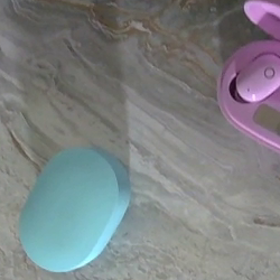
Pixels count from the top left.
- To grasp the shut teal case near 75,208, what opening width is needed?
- 42 mm
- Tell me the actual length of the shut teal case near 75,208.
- 60 mm
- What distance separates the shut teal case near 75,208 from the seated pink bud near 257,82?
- 94 mm
